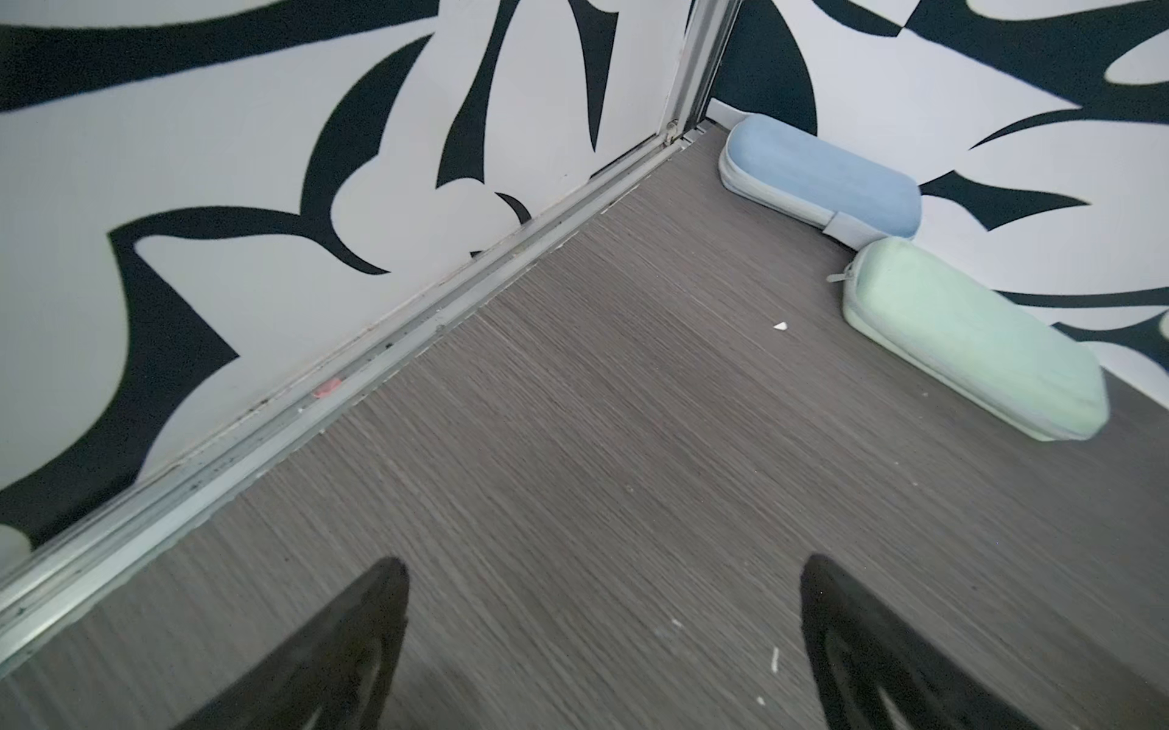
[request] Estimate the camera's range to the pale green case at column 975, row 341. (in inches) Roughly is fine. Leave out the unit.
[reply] 11
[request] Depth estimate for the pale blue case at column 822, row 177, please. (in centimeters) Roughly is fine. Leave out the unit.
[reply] 35
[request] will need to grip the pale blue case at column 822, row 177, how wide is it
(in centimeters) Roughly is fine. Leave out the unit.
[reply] 7
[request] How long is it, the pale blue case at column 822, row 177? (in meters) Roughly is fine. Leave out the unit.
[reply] 0.17
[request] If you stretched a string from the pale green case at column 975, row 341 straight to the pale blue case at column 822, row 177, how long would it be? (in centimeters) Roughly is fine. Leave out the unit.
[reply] 16
